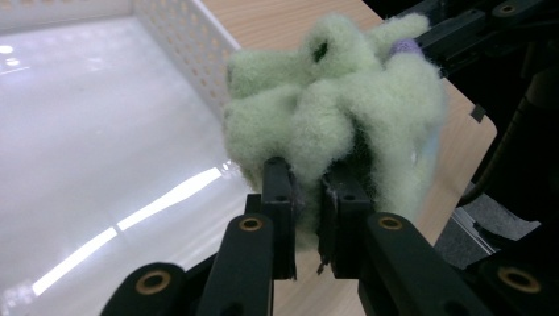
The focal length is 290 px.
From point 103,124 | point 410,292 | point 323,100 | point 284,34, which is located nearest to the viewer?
point 410,292

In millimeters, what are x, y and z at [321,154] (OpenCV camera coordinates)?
(13, -1, 85)

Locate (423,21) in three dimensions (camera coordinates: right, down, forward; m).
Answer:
(0.060, -0.056, 0.117)

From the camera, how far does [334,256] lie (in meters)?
0.077

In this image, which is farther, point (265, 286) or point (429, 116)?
point (429, 116)

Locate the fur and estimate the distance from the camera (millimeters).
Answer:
[306,198], 91 millimeters

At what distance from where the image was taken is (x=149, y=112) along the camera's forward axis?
260mm

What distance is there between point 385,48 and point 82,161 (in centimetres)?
22.5

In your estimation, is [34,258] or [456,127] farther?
[456,127]

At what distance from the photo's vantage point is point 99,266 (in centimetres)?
18.8

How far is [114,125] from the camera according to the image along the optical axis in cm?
24.1

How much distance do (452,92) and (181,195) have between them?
47.6 centimetres

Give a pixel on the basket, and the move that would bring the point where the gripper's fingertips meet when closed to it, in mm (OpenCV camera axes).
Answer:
[191,45], offset (-88, -107, 143)

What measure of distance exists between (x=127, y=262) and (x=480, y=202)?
5.102 feet

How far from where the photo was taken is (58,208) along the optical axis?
197mm

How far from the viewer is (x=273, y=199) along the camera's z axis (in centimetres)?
7.3

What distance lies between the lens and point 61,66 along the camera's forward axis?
0.824ft

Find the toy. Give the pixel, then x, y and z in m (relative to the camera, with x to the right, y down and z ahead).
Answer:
(330, 112), at (0.015, -0.013, 0.084)

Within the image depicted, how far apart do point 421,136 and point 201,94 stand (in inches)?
9.16

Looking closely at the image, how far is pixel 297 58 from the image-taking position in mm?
105
